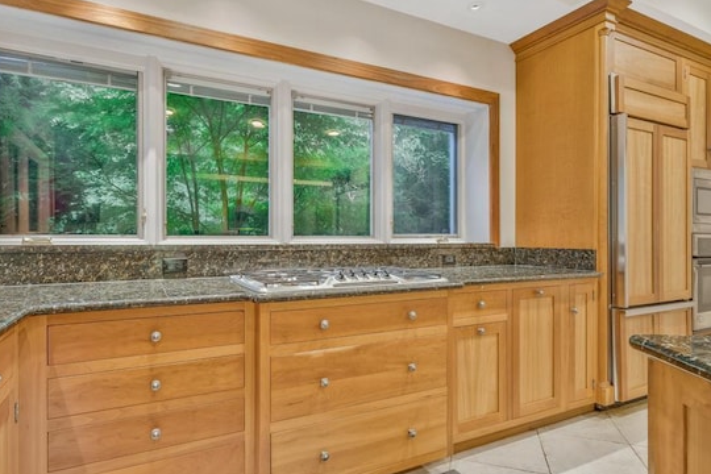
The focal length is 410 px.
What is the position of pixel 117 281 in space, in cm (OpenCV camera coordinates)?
(-114, 21, 192)

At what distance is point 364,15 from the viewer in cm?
251

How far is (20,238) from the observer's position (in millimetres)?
1866

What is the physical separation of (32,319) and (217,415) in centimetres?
71

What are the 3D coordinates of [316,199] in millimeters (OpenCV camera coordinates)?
(-252, -240, 2598)

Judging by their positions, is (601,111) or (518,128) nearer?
(601,111)

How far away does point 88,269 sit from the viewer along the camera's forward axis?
187 centimetres

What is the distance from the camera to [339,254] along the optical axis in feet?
8.12

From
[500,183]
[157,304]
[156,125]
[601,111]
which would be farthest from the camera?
[500,183]

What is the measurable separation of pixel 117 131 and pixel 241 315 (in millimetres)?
1266

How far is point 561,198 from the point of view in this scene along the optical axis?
2.75 meters

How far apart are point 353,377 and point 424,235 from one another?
146 centimetres

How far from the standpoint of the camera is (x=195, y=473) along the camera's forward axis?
1.50 meters

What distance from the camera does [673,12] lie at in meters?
2.69

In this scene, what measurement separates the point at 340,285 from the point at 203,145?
3.92 feet

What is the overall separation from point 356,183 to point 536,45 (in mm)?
1621

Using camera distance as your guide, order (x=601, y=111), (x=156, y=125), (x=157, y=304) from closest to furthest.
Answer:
1. (x=157, y=304)
2. (x=156, y=125)
3. (x=601, y=111)

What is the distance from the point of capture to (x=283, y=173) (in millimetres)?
2427

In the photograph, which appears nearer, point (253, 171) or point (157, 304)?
point (157, 304)

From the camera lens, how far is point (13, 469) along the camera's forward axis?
1.19 metres

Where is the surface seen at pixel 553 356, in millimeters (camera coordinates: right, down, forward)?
(1157, 698, 2410)

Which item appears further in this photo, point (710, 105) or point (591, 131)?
point (710, 105)

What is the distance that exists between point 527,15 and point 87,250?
289 centimetres
